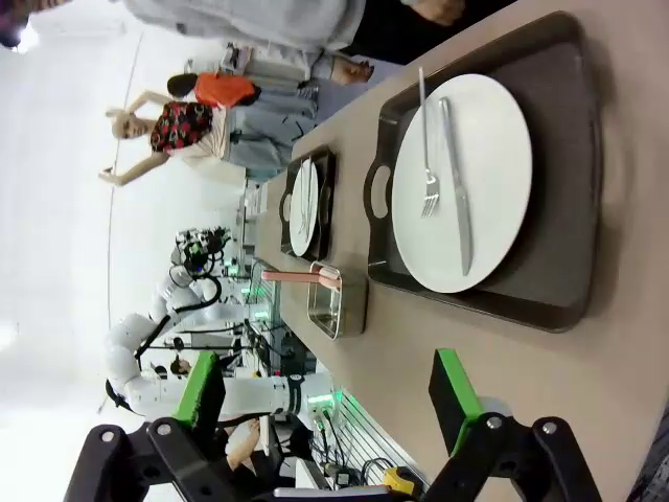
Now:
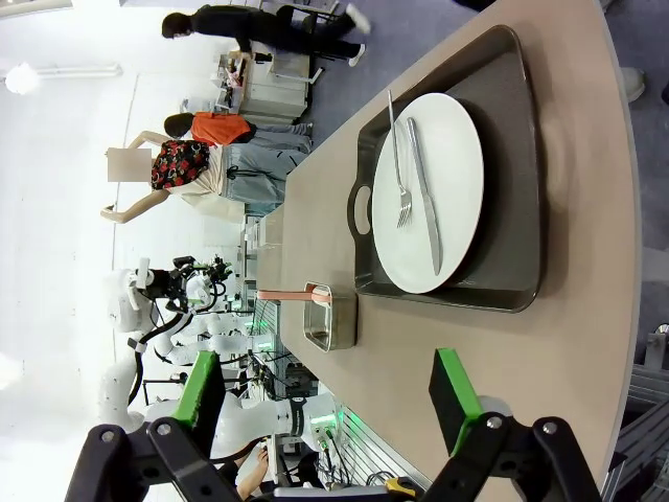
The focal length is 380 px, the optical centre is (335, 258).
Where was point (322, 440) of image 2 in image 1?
[318, 420]
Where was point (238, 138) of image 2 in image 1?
[242, 100]
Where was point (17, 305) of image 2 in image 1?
[12, 266]
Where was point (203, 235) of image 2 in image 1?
[201, 199]
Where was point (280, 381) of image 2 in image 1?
[276, 352]
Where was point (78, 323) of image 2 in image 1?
[73, 284]
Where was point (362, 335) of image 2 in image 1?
[371, 324]
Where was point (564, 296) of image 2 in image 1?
[610, 321]
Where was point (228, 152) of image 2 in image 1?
[232, 115]
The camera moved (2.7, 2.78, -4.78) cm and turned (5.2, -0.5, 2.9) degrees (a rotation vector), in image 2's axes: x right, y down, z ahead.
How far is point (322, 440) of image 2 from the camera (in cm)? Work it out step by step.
In image 1: (318, 420)
Lens distortion: too large to triangulate
Estimated depth ≈ 110.4 cm
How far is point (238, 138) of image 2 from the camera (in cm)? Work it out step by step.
In image 1: (242, 100)
Lens distortion: too large to triangulate
Estimated depth ≈ 405.9 cm
